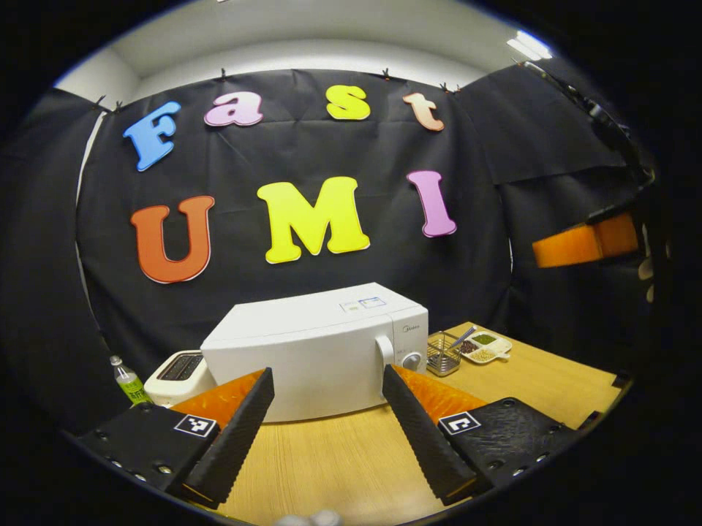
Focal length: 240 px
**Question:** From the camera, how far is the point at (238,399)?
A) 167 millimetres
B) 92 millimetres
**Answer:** B

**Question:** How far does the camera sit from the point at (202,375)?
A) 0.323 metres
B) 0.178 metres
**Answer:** A

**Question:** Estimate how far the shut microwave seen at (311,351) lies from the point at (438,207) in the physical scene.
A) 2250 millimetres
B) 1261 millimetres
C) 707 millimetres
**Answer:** C

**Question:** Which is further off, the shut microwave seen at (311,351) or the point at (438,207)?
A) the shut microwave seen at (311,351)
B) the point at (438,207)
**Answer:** B

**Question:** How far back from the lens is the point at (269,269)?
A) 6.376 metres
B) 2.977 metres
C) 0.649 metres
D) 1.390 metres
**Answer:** C

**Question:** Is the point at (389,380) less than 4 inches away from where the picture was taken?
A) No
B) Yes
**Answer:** A

